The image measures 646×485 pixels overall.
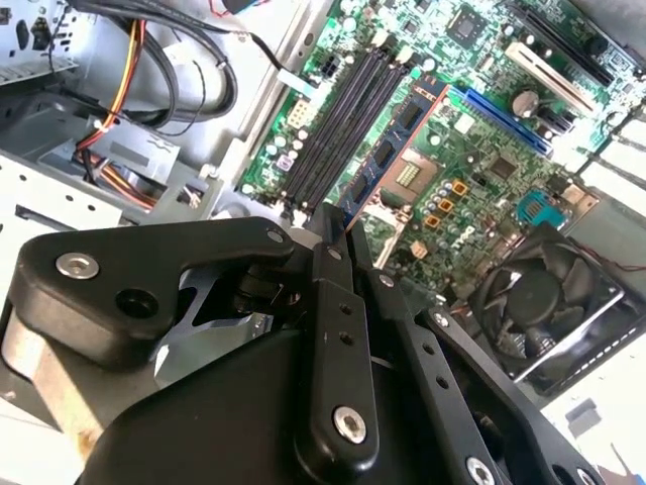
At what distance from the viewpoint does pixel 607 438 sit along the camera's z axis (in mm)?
325

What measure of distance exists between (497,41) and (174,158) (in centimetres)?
24.8

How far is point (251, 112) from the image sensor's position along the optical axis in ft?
1.06

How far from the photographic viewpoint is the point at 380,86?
297 mm

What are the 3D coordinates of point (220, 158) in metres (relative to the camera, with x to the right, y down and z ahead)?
(-0.087, -0.072, 0.342)

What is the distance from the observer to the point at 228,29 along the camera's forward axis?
29.0cm

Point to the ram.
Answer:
(390, 152)

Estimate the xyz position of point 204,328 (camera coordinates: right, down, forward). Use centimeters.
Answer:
(-3.0, 2.2, 10.1)

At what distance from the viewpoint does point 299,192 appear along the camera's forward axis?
0.34m

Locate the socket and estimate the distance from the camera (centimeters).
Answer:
(409, 177), 34.0 centimeters

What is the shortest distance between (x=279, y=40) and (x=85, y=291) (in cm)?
28.1

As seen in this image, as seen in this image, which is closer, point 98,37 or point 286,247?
point 286,247

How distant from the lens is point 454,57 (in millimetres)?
293

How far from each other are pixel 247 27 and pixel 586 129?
281 mm

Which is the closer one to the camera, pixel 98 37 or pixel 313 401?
pixel 313 401

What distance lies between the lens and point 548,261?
29.0 cm

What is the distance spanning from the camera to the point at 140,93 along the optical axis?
309 mm

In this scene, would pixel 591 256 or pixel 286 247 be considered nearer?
pixel 286 247

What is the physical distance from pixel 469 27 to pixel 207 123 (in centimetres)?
21.2
